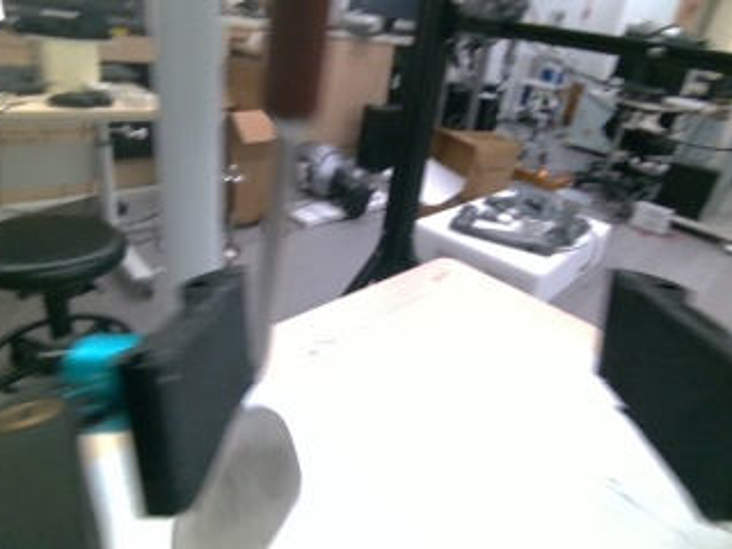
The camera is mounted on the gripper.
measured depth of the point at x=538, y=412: 50 cm
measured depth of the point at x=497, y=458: 44 cm
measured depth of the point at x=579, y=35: 107 cm
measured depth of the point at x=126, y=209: 232 cm
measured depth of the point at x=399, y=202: 148 cm
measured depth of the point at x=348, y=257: 217 cm
